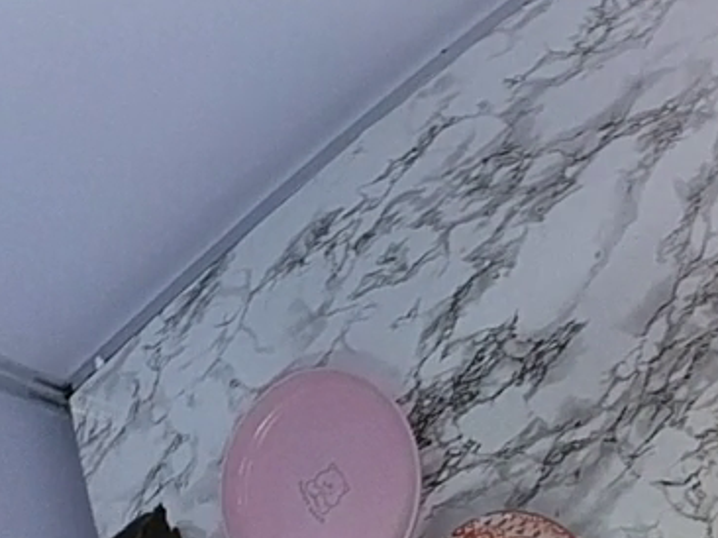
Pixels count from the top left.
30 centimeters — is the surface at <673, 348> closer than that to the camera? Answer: no
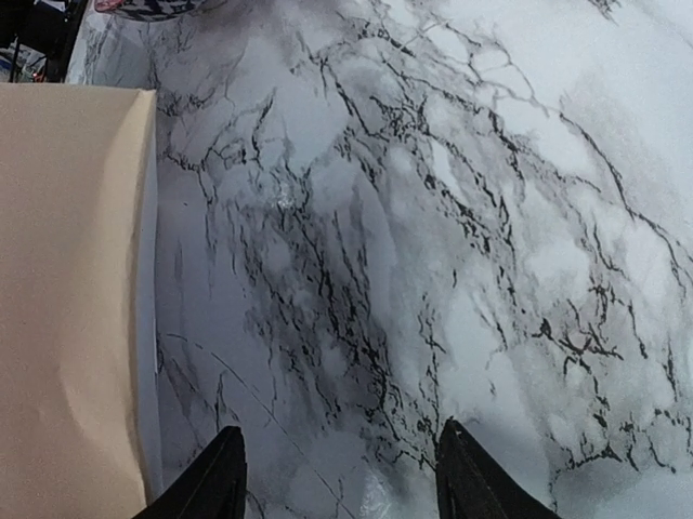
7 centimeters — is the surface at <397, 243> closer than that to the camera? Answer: no
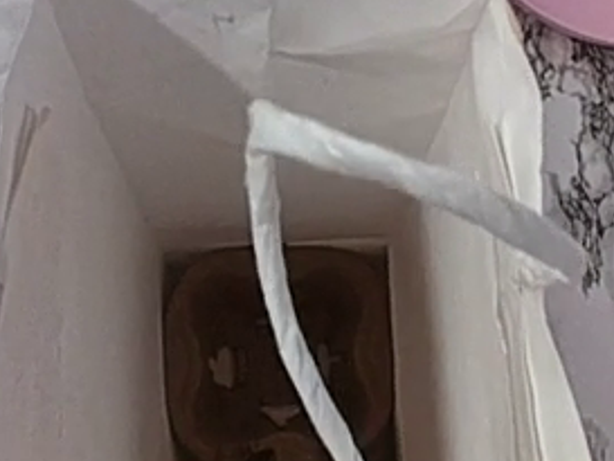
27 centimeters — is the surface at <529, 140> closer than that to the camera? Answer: yes
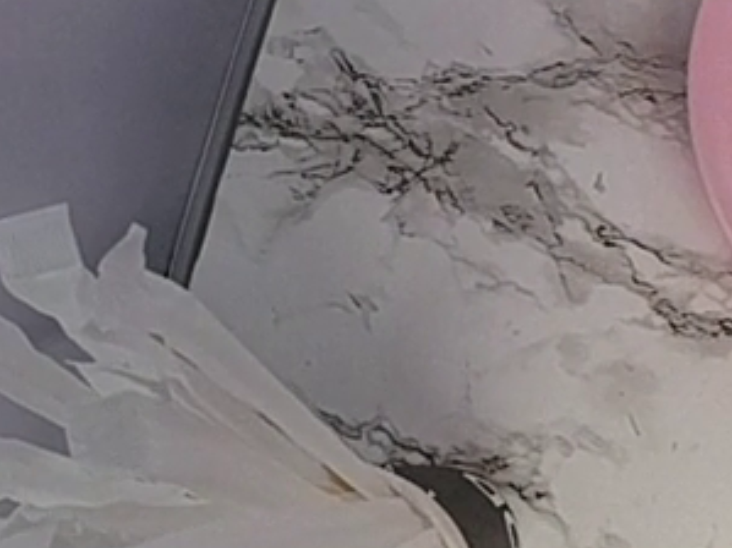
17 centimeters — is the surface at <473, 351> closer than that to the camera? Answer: no
